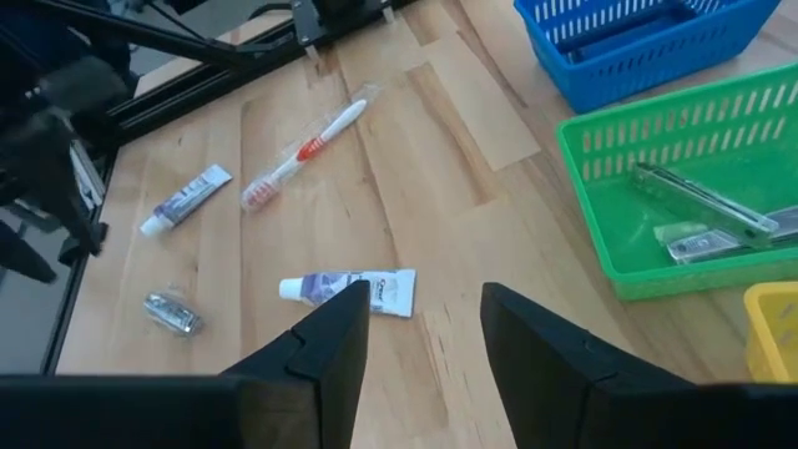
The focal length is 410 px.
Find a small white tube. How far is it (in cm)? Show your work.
Position in the image: (170, 212)
Endpoints: (144, 233), (226, 171)
Size in pixels = sqrt((226 - 144)**2 + (233 - 171)**2) = 103 px
Physical size ~ 10.1 cm
Distance from the camera = focal length * physical size / size in pixels = 410 * 10.1 / 103 = 40.2 cm
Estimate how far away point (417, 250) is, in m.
0.31
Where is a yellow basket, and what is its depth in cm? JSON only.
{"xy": [771, 298], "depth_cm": 16.8}
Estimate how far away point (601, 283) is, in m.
0.25
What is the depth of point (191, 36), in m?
0.48
